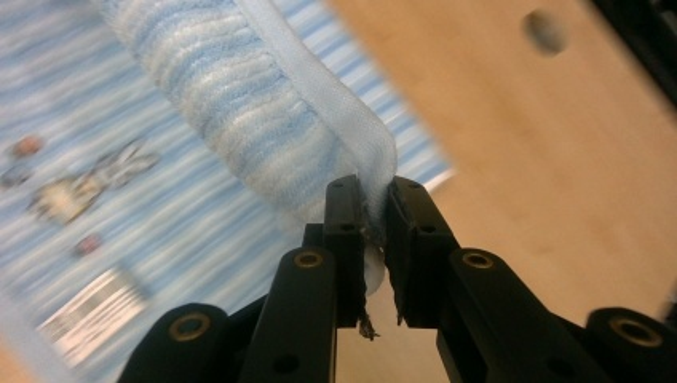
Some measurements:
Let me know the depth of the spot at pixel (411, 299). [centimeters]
about 8.0 centimeters
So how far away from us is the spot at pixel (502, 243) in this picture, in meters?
about 0.263 meters
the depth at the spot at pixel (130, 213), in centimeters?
about 19.1 centimeters
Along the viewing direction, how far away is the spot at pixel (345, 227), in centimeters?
about 8.3 centimeters
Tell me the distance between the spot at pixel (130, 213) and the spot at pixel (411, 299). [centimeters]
about 17.2 centimeters
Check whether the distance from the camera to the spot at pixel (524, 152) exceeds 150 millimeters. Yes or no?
yes
